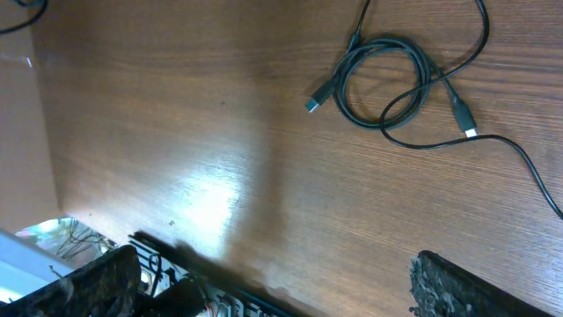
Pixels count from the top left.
Q1. Out of the coil located at (386,84) and the point at (251,72), which is closer in? Return JSON.
A1. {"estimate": "coil located at (386,84)"}

Q2. Which is further off, the point at (62,190) or the point at (197,206)? Return JSON.
A2. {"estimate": "point at (62,190)"}

Q3. what depth is the point at (181,77) at
Answer in centimetres. Round it. Return JSON.
A3. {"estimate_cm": 43}

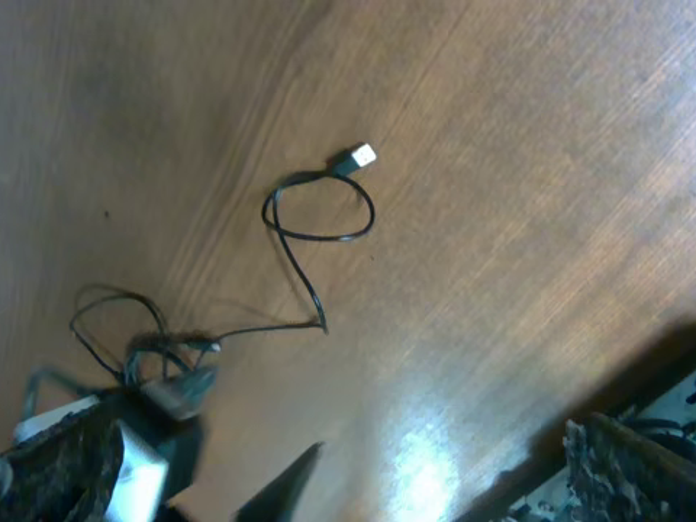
Q4. Out of the point at (103,118) and the point at (500,105), which is closer in? Return JSON.
A4. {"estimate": "point at (500,105)"}

Q5. Which is further off, the point at (657,386) or the point at (311,437)? Return JSON.
A5. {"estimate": "point at (311,437)"}

Q6. what depth is the point at (260,384) at
Answer in centimetres. Round it. Return JSON.
A6. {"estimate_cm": 45}

